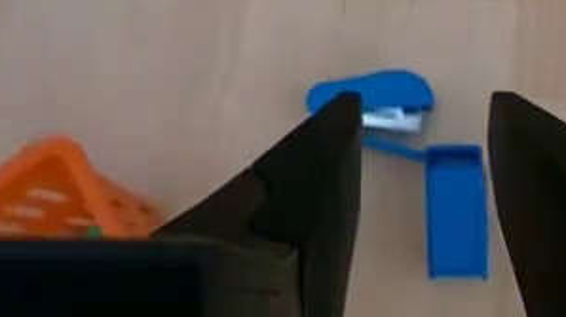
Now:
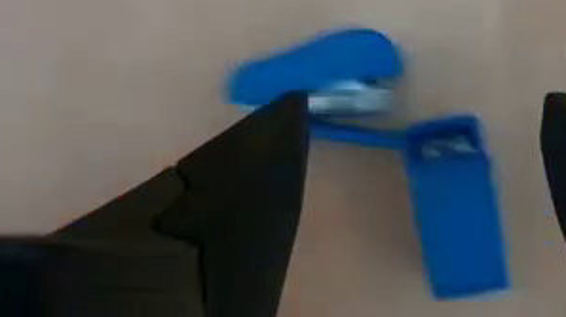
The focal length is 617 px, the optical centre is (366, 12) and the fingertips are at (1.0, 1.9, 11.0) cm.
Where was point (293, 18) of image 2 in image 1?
[357, 57]
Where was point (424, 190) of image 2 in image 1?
[435, 195]
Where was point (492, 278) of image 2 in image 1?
[475, 266]
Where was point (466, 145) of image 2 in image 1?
[471, 166]
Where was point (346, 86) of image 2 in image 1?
[391, 111]
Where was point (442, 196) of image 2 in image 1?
[447, 200]
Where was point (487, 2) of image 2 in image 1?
[501, 67]
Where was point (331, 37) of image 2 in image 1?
[383, 73]
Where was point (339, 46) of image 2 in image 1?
[388, 80]
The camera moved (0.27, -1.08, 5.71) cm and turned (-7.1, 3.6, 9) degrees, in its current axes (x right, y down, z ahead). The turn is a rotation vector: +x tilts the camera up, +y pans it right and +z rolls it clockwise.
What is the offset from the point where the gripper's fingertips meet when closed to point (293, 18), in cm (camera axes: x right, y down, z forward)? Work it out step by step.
Match in image 1: (357, 57)
Lens distortion: small
Without the rotation = (357, 57) rotated by (7.1, -3.6, -9) degrees = (319, -15)
Shift in y = -15 - 18 = -33 px
Pixels from centre = -15 - 12 = -27 px
Depth = (focal length × move down - pixels from centre × move ahead) / shift = (617 × (-1.08) - (-27) × 5.71) / (-33) = (-666.36 - (-154.17)) / (-33) = -512.19 / (-33) = 15.5 cm
Right of the camera = (x - centre x) × depth / focal length = (293 - 366) × 15.5 / 617 = -1.8 cm
Down from the camera = (y - centre y) × depth / focal length = (18 - 12) × 15.5 / 617 = 0.2 cm
From the fingertips = (right, down, depth) - fingertips = (-1.8, 0.2, 15.5) - (1.0, 1.9, 11.0) = (-2.8, -1.7, 4.5) cm
Between the fingers? no
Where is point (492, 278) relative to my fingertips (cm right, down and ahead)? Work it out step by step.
Match in image 1: (475, 266)
Lens distortion: small
Without the rotation = (475, 266) rotated by (7.1, -3.6, -9) degrees = (463, 163)
Shift in y = 163 - 278 = -115 px
Pixels from centre = 163 - 12 = 151 px
Depth = (focal length × move down - pixels from centre × move ahead) / shift = (617 × (-1.08) - 151 × 5.71) / (-115) = (-666.36 - 862.21) / (-115) = -1528.57 / (-115) = 13.3 cm
Right of the camera = (x - centre x) × depth / focal length = (492 - 366) × 13.3 / 617 = 2.7 cm
Down from the camera = (y - centre y) × depth / focal length = (278 - 12) × 13.3 / 617 = 5.7 cm
From the fingertips = (right, down, depth) - fingertips = (2.7, 5.7, 13.3) - (1.0, 1.9, 11.0) = (1.7, 3.8, 2.3) cm
Between the fingers? no
